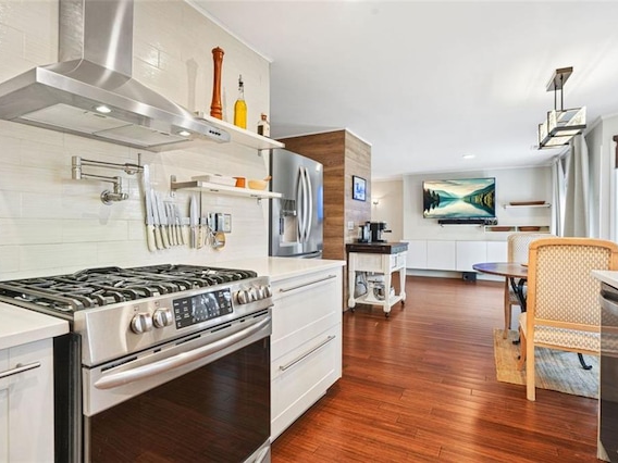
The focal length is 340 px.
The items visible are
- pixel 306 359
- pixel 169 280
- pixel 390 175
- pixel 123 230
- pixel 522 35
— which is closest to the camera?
pixel 169 280

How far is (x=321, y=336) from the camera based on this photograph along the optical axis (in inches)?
83.0

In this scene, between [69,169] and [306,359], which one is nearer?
[69,169]

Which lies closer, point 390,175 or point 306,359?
point 306,359

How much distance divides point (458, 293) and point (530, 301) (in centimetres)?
388

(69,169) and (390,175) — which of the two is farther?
(390,175)

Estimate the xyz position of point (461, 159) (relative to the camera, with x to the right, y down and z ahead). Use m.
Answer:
(2.88, -1.36, 6.48)

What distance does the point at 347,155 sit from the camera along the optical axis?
181 inches

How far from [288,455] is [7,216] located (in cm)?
159

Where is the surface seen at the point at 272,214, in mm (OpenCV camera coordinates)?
(-340, -156, 3185)

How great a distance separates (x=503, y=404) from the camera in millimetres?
2182

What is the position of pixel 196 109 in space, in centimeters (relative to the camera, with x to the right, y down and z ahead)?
(-67, -73, 204)

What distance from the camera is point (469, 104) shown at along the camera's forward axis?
11.9 ft

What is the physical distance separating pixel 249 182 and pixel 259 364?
118 centimetres

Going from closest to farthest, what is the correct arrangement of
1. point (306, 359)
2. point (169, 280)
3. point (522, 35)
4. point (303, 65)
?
1. point (169, 280)
2. point (306, 359)
3. point (522, 35)
4. point (303, 65)

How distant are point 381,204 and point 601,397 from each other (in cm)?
752

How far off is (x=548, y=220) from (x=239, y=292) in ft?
25.2

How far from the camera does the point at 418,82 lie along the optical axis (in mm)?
3079

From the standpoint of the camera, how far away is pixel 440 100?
3519 millimetres

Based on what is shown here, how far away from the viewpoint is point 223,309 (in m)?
1.29

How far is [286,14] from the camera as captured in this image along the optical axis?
211 cm

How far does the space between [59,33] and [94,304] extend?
3.97ft

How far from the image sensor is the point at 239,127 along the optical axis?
2.10 m
